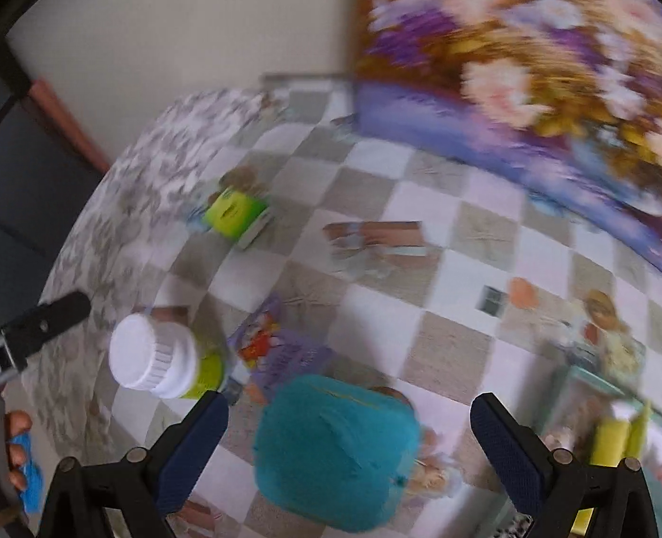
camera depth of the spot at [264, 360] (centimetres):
19.7
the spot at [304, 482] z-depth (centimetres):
11.8
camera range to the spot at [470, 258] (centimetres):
24.1
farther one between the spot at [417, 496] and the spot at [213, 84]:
spot at [213, 84]
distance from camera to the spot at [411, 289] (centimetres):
23.9
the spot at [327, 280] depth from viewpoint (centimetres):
25.6
